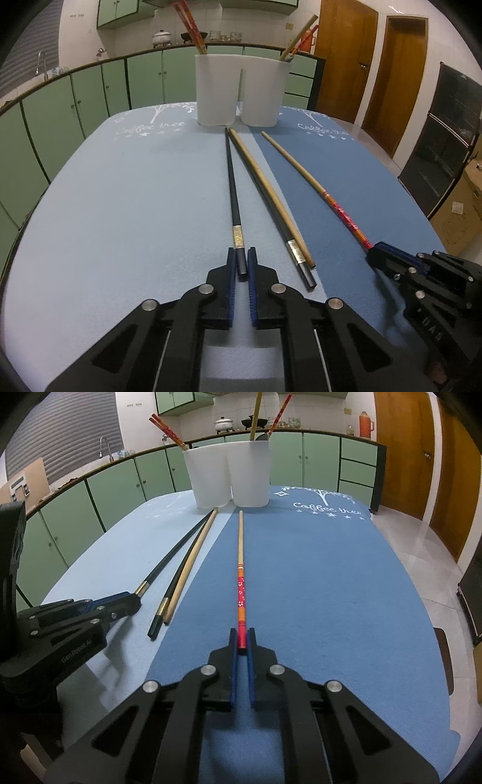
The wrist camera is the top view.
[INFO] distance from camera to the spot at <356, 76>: 172.2 centimeters
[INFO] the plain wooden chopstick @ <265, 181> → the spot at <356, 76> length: 282.9 centimeters
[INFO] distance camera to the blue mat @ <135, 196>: 16.2 centimeters
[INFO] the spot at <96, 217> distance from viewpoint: 13.8 centimeters
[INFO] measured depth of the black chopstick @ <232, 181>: 18.2 centimeters
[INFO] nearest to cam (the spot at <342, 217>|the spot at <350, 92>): the spot at <342, 217>
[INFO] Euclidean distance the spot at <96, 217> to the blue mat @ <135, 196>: 4.7 centimeters
